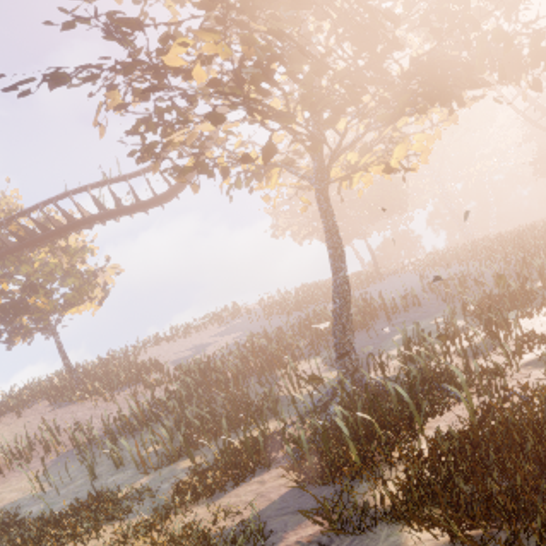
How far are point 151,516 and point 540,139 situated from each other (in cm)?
4452

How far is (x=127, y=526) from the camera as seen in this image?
10.0m

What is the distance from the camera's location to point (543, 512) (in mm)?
4617

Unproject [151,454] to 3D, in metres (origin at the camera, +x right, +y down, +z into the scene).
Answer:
(-3.53, 5.49, 16.44)

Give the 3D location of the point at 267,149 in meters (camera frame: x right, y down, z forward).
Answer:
(-0.01, -2.53, 12.05)

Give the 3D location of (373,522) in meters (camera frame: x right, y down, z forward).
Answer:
(1.34, 3.30, 6.77)

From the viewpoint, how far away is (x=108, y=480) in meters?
15.5

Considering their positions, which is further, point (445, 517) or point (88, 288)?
point (88, 288)

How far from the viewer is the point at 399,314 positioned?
909 inches

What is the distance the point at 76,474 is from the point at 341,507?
12880 millimetres

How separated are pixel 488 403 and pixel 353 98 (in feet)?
21.6

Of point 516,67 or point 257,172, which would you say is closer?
point 516,67

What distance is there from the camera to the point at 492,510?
5224 mm

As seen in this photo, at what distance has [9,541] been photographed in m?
12.3

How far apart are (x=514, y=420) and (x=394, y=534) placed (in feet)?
8.42

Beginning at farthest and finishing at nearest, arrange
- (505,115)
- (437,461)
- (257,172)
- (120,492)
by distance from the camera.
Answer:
1. (505,115)
2. (257,172)
3. (120,492)
4. (437,461)

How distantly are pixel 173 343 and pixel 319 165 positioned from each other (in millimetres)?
33278

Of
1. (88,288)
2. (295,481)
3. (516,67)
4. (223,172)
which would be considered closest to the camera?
(295,481)

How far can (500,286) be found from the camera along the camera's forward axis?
483 inches

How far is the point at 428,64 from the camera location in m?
10.5

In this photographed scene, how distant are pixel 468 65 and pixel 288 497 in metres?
8.51

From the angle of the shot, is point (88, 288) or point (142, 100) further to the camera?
point (88, 288)

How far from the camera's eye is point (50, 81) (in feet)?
38.1
